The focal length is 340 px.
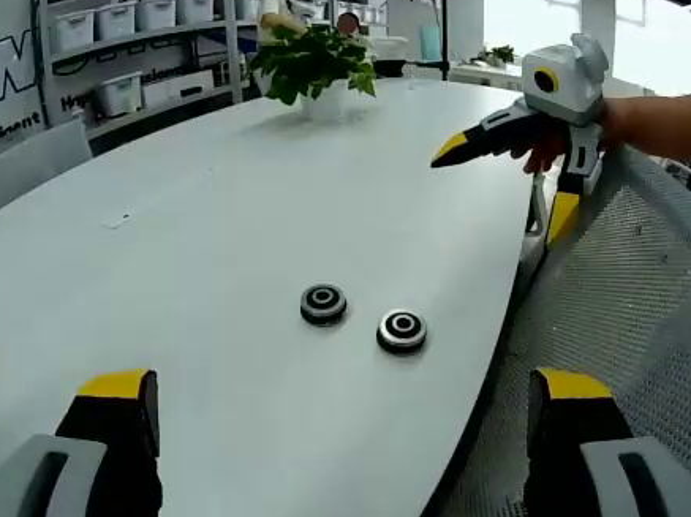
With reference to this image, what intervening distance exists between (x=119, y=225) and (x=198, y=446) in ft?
1.430

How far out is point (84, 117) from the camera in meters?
1.819

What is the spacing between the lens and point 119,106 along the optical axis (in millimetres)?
1780

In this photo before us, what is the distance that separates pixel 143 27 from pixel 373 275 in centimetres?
237.5

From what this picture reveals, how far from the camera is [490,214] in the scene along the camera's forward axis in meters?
0.465

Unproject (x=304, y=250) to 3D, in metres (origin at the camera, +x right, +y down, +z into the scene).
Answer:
(-0.051, -0.009, 0.412)

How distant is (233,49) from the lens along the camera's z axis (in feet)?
7.046

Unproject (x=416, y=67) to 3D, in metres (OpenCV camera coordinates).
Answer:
(0.475, -1.273, 1.941)

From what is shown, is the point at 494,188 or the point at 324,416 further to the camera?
the point at 494,188

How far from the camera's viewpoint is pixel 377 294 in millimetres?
344

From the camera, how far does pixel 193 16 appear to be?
1750 millimetres

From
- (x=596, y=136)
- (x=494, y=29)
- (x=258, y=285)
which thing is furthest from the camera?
(x=494, y=29)

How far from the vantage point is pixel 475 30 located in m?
4.074

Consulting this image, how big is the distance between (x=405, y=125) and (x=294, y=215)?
543 millimetres

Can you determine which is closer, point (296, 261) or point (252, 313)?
point (252, 313)

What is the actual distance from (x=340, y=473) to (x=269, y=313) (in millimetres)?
175

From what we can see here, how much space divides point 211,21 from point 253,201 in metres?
2.277

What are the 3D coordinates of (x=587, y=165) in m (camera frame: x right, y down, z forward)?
(0.231, -0.083, 0.249)

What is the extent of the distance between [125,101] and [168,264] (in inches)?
87.63

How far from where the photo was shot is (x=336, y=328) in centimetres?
31.1

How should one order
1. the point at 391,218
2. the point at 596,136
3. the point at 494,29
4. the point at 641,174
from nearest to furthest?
the point at 641,174 < the point at 596,136 < the point at 391,218 < the point at 494,29

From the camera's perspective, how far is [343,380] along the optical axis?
265 millimetres

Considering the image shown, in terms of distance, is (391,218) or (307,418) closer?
(307,418)
